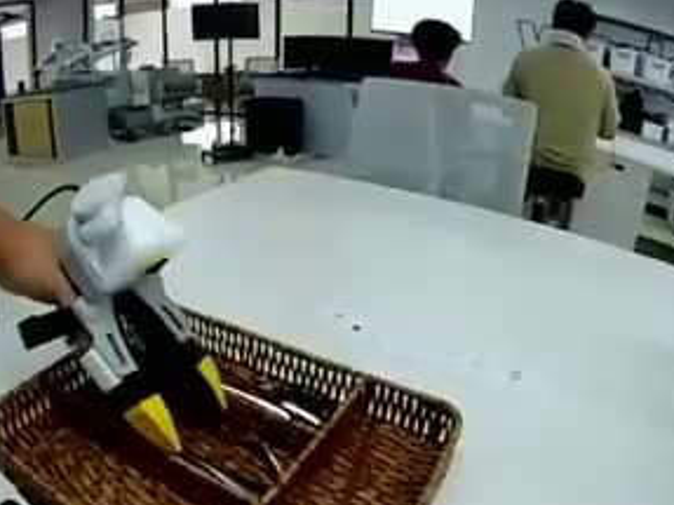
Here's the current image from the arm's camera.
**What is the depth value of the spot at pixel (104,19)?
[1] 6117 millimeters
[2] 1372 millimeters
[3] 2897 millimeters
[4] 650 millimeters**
1

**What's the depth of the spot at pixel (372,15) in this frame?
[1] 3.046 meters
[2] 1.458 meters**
1

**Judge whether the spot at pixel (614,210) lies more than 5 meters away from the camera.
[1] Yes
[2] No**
2

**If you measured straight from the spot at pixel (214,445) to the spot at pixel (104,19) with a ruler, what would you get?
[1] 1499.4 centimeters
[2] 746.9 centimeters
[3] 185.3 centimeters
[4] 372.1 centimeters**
2

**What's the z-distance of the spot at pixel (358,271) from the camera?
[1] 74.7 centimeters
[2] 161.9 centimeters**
1

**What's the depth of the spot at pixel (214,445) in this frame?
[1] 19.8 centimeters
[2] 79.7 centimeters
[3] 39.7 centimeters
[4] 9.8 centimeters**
3

